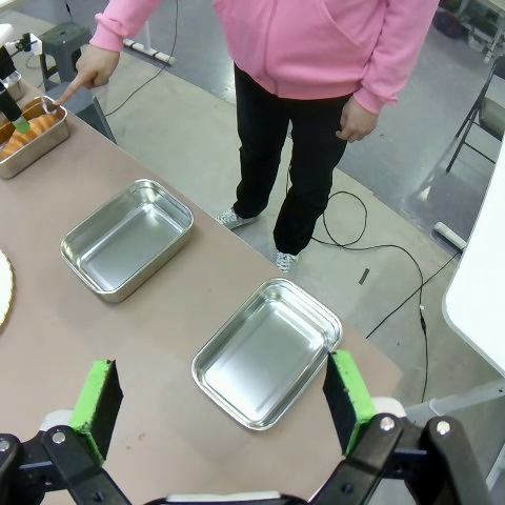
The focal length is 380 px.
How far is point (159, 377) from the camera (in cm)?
49.6
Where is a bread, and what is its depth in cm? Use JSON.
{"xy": [41, 123], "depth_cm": 70.6}
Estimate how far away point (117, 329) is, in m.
0.529
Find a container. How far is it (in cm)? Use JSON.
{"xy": [261, 360], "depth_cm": 48.2}
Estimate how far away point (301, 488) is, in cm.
41.7
